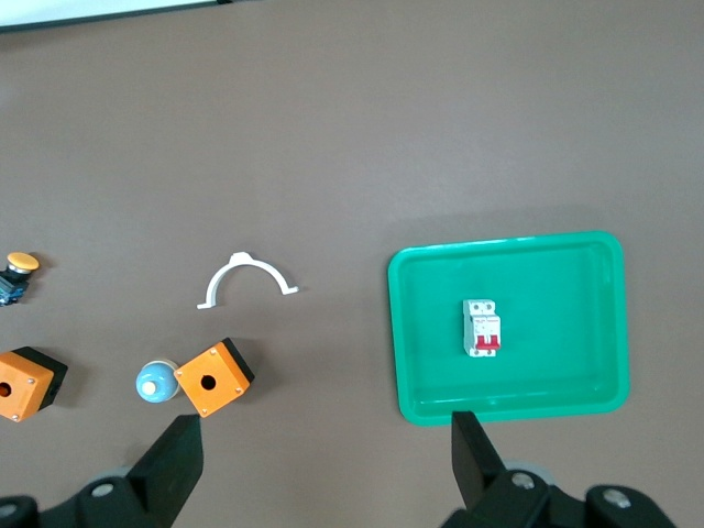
Question: Across, is the green tray near (505, 245) bigger than 0.5 m?
Options: No | Yes
Answer: No

Question: Find the distance between the breaker near (482, 328) and the camera.
Options: 0.573 m | 0.382 m
Answer: 0.573 m

Question: How far away does the green tray near (505, 245) sit from the point where this was shot?
Options: 0.885 m | 0.606 m | 1.294 m | 0.415 m
Answer: 0.606 m

